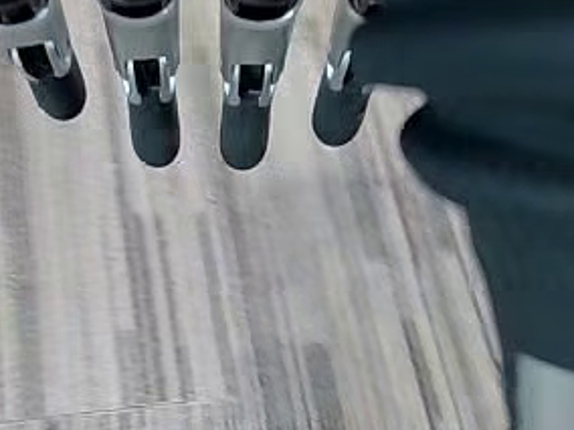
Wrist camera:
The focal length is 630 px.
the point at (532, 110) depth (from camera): 0.063 m
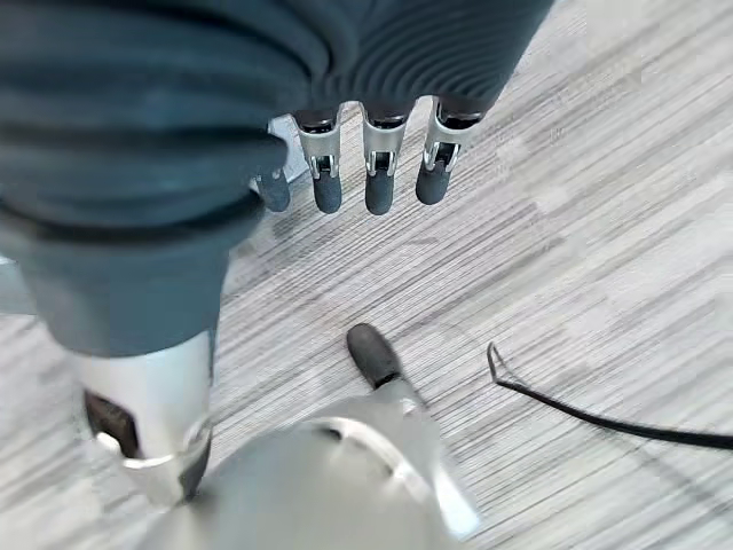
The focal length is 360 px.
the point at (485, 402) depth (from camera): 0.577 m
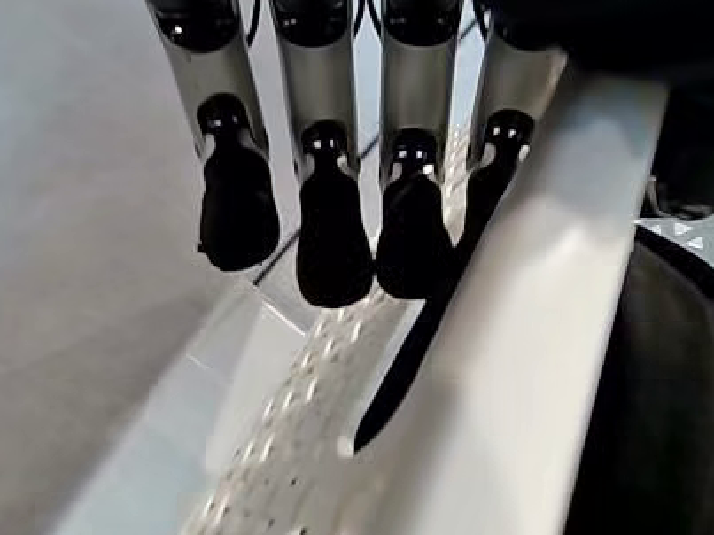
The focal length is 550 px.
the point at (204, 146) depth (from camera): 0.129 m
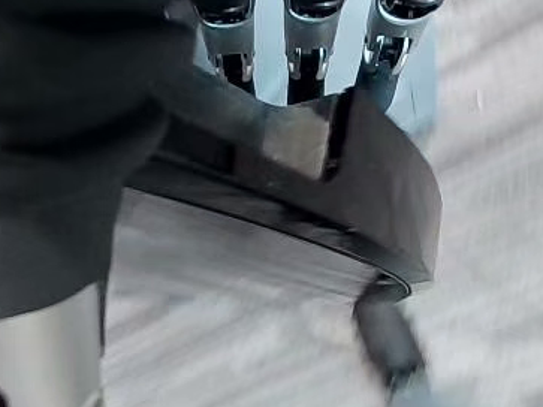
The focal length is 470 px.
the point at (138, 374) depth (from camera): 0.682 m
